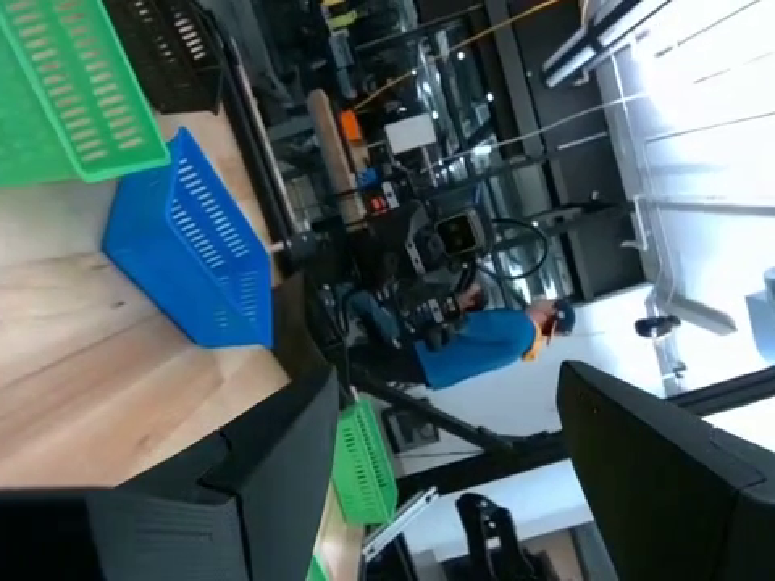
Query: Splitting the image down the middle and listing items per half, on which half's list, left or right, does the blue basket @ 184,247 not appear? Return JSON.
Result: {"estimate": "right"}
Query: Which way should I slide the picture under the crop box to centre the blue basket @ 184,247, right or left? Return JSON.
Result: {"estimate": "right"}
